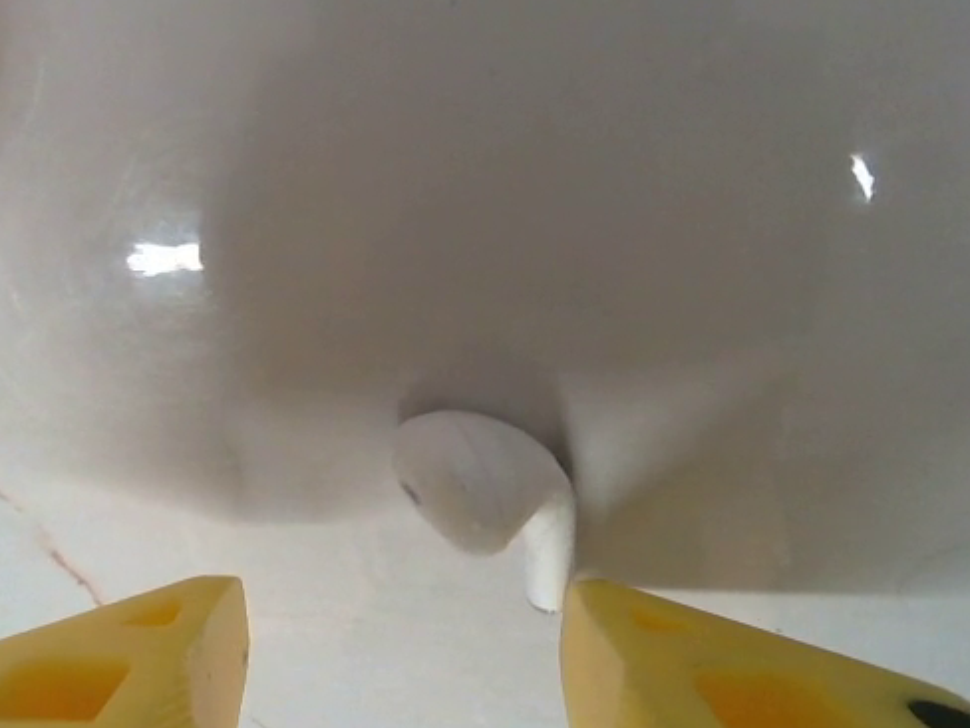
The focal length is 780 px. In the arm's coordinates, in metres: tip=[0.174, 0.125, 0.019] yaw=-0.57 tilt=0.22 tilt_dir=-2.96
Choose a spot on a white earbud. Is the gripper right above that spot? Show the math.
White earbud: at (480, 478)
Where the gripper would land: (415, 557)
Error right in the image ≈ 0.007 m
Error up in the image ≈ 0.022 m
Image right, in the arm's axes = (cos(yaw), sin(yaw)) = (cos(-0.57), sin(-0.57)) = (0.842, -0.540)
Image up, in the arm's axes = (-sin(yaw), cos(yaw)) = (0.540, 0.842)
Move = error right · image right + error up · image up = 0.007 · (0.842, -0.540) + 0.022 · (0.540, 0.842) = (0.018, 0.015) m
Target = tip + move = (0.174, 0.125) + (0.018, 0.015) = (0.192, 0.140) m
Distance to move = √(0.018² + 0.015²) = 0.023 m
Lined up (within 0.02 m)? 0.023 ≥ 0.02, so no
